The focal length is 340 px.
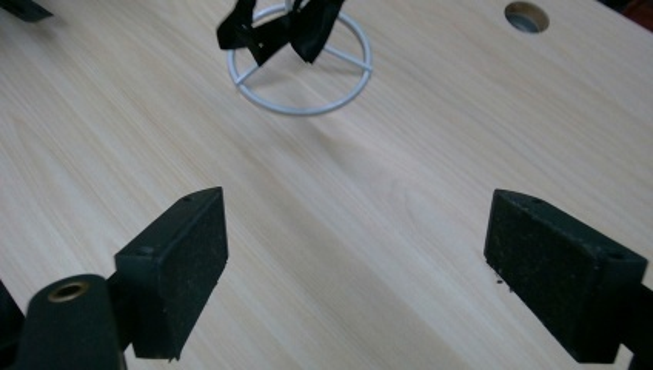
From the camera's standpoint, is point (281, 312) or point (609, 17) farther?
point (609, 17)

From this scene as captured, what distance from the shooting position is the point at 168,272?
6.7 centimetres

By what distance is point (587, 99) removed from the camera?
1.058 feet

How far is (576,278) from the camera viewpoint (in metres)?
0.067

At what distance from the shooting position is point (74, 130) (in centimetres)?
28.0

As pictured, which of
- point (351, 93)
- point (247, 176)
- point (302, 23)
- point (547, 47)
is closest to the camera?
point (302, 23)

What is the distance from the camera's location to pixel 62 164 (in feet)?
0.876

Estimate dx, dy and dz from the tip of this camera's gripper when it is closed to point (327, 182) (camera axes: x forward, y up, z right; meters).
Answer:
(0.161, 0.008, -0.008)

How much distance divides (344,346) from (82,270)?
192mm

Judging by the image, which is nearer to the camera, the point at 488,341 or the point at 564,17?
the point at 488,341

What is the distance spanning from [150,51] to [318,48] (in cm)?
18.7

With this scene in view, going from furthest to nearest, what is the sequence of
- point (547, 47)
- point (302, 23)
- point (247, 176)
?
1. point (547, 47)
2. point (247, 176)
3. point (302, 23)

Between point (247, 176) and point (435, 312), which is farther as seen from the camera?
point (247, 176)

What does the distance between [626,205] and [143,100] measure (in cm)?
42.4

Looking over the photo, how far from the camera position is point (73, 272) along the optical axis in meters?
0.236

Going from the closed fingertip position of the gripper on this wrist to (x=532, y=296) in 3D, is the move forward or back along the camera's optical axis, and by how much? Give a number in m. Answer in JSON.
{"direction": "back", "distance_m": 0.033}

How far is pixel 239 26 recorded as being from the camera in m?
0.256

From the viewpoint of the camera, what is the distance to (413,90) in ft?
1.033

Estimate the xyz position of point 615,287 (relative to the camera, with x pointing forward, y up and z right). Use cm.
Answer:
(6.3, -1.9, 5.5)

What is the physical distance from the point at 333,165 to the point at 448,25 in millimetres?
208

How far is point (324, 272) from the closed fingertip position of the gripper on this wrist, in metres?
0.146

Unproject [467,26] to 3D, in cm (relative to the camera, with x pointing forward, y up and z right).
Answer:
(35.2, 16.7, 15.0)

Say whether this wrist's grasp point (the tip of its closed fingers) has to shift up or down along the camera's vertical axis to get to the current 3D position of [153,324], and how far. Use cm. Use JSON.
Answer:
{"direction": "down", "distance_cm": 2.1}

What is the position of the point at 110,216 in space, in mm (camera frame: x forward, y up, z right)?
(253, -24, -164)

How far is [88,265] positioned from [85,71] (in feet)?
0.596

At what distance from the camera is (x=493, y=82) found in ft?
1.063

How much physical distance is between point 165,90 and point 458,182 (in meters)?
0.269
